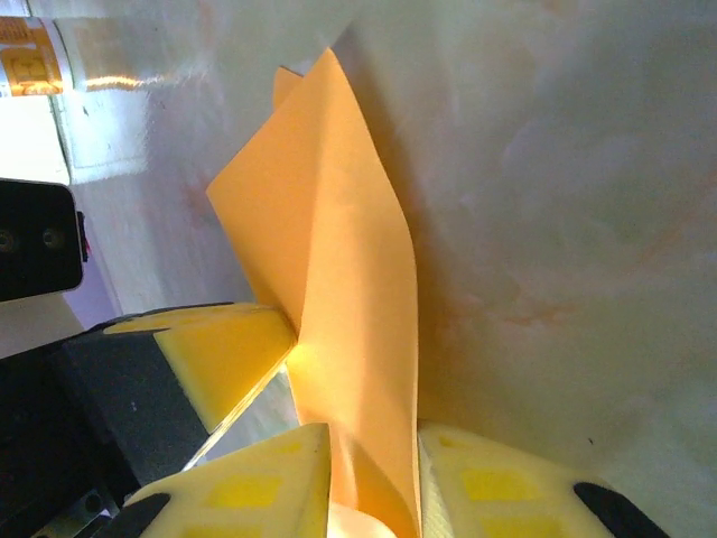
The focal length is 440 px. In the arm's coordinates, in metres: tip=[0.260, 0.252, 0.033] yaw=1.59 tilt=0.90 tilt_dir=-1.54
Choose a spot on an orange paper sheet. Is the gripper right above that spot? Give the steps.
Orange paper sheet: at (305, 201)
Where the gripper would land: (436, 397)
Gap right in the picture ~ -0.045 m
Gap up in the picture ~ 0.040 m
Picture right, in the arm's axes = (cos(yaw), sin(yaw)) = (cos(1.59), sin(1.59)) = (-0.019, 1.000)
Picture up, in the arm's axes = (-sin(yaw), cos(yaw)) = (-1.000, -0.019)
Move = gap right * picture right + gap up * picture up = -0.045 * (-0.019, 1.000) + 0.040 * (-1.000, -0.019) = (-0.039, -0.046) m
Goal = tip + move = (0.260, 0.252) + (-0.039, -0.046) = (0.221, 0.206) m
Distance to move = sqrt((-0.039)**2 + (-0.046)**2) = 0.060 m
Lined up (within 0.02 m)? 0.060 >= 0.02, so no
